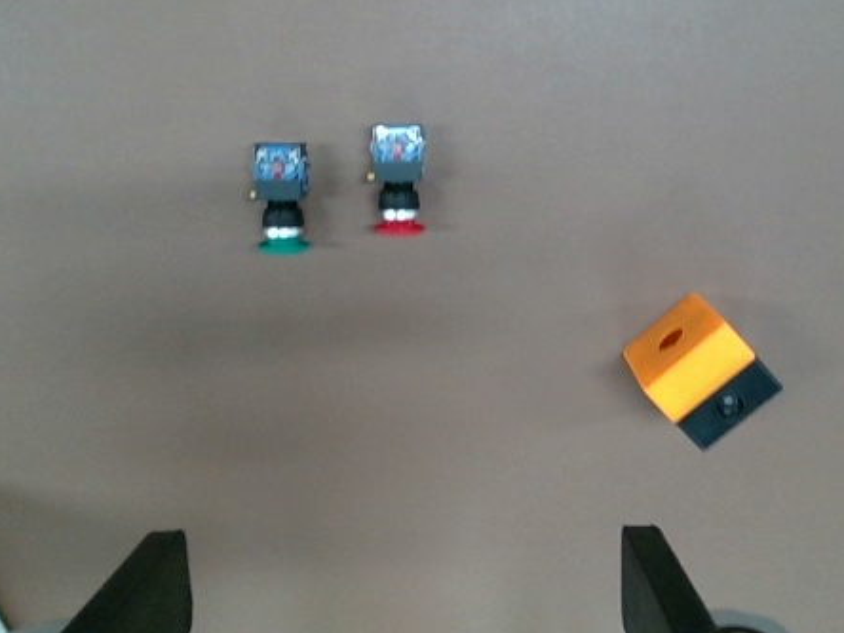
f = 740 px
Input: In standard pixel coordinates, does the red button at (398,177) have a smaller x-coordinate than the orange cube at (698,369)?
Output: yes
Input: Would it be false to say the green twin at (282,194) is to the left of the orange cube at (698,369) from the camera's view?
Output: no
Input: Suppose you stand behind the camera facing the same way. Which shoulder, right or left, is the green twin at (282,194) closer to?
Output: left
Input: If y grows downward from the top of the photo, does the green twin at (282,194) have a bigger y than the orange cube at (698,369)?
Output: no
